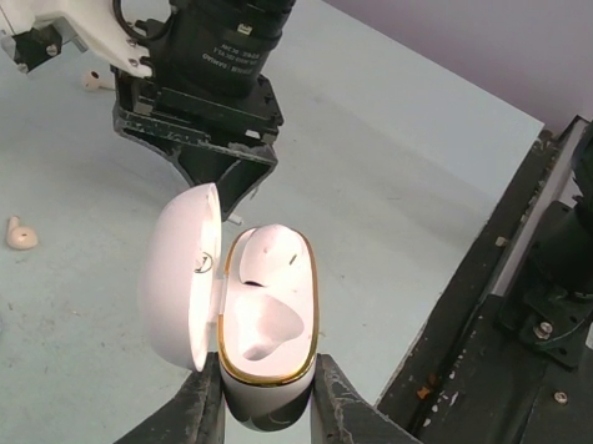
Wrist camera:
**Question:** Would a right-to-left scan of this photo reach the beige earbud near (x=23, y=240) before the white earbud near (x=272, y=250)?
**Answer:** no

**Question:** If the white earbud near (x=272, y=250) had been mistakenly moved to exactly where the beige earbud near (x=23, y=240) is, which way would it need to go back in the image, left or right?
**Answer:** right

**Question:** Is it false that the charging case near (x=195, y=298) sits right of the photo's centre?
**Answer:** yes

**Question:** For someone behind the camera facing the same way, is the charging case near (x=195, y=298) on their left-hand side?
**Answer:** yes

